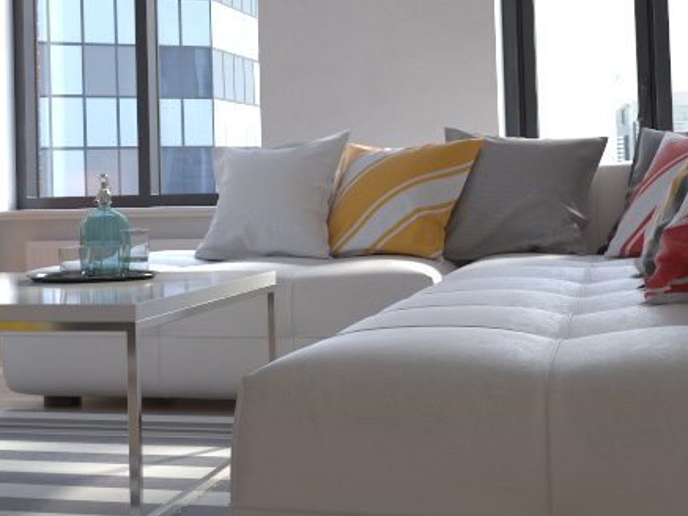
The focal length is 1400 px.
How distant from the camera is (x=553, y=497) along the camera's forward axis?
1794mm

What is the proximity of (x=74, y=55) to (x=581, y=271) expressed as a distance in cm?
362

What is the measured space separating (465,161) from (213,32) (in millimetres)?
2157

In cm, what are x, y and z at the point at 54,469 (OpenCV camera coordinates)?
(-68, 50, 327)

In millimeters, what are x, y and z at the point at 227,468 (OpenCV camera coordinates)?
(-266, 475, 3210)

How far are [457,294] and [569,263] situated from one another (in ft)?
4.10

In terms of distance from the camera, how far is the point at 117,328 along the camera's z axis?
8.60 feet

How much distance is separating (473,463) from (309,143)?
3122 mm

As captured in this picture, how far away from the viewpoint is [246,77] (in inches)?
253

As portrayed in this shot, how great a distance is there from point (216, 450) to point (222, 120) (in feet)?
10.4

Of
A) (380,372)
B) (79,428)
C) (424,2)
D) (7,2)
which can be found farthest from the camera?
(7,2)

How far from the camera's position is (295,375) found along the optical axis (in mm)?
1876

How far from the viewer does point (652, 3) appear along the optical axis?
6042 millimetres

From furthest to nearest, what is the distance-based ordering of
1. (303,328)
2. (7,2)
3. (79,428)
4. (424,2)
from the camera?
(7,2), (424,2), (303,328), (79,428)

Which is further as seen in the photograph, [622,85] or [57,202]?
[57,202]

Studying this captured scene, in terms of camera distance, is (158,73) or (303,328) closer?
(303,328)

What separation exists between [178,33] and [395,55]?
121 cm

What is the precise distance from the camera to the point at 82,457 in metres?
3.43

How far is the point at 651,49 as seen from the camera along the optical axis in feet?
19.9

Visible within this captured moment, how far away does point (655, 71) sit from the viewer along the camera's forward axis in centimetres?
599

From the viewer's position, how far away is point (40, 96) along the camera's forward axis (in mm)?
6627

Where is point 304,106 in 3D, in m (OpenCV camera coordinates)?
(-0.17, -0.64, 5.90)

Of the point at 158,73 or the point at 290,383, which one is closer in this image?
the point at 290,383
